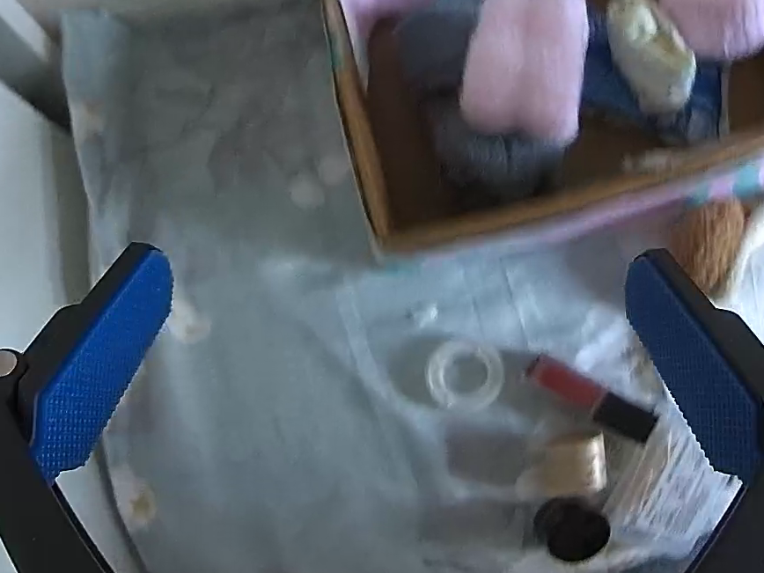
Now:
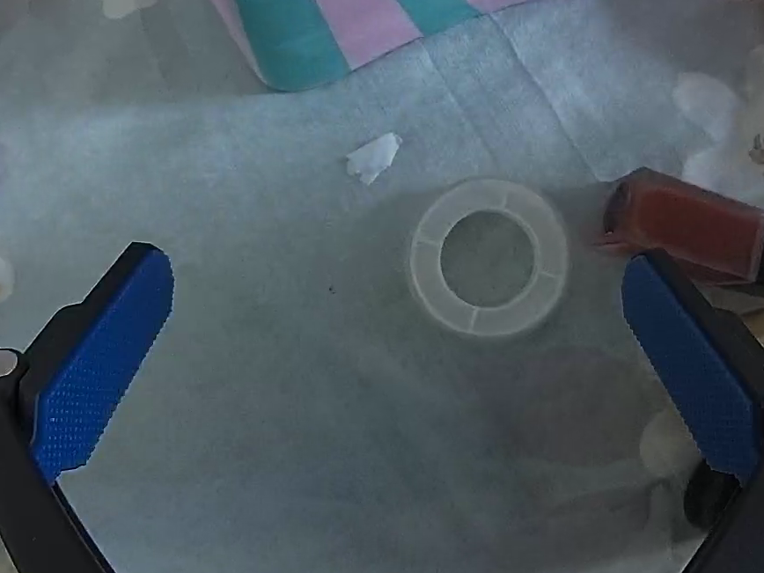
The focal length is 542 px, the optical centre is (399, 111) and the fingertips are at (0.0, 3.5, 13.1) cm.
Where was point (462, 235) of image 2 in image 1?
[456, 360]
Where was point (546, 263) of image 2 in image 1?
[492, 381]
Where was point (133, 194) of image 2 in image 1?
[295, 303]
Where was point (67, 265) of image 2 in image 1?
[249, 330]
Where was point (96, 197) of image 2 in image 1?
[273, 298]
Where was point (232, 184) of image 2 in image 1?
[351, 311]
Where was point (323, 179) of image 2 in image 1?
[397, 320]
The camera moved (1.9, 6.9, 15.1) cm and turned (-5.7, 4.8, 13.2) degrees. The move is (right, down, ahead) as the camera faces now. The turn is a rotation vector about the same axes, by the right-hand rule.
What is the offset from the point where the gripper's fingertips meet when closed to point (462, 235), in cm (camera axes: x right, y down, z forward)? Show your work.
Same point in image 1: (456, 360)
Lens distortion: too large to triangulate
Estimated depth ≈ 14.2 cm
Right of the camera = (x − centre x) × depth ÷ focal length = (462 − 399) × 14.2 ÷ 542 = 1.7 cm
Down from the camera = (y − centre y) × depth ÷ focal length = (235 − 111) × 14.2 ÷ 542 = 3.2 cm
From the fingertips = (right, down, depth) − fingertips = (1.7, 3.2, 14.2) − (0.0, 3.5, 13.1) = (1.7, -0.3, 1.1) cm
Between the fingers? maybe
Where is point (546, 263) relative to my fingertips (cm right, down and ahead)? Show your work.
Same point in image 1: (492, 381)
Lens distortion: too large to triangulate
Estimated depth ≈ 14.0 cm
Right of the camera ≈ 4.0 cm
Down from the camera ≈ 4.2 cm
From the fingertips = (right, down, depth) − fingertips = (4.0, 4.2, 14.0) − (0.0, 3.5, 13.1) = (4.0, 0.7, 0.9) cm
Between the fingers? maybe
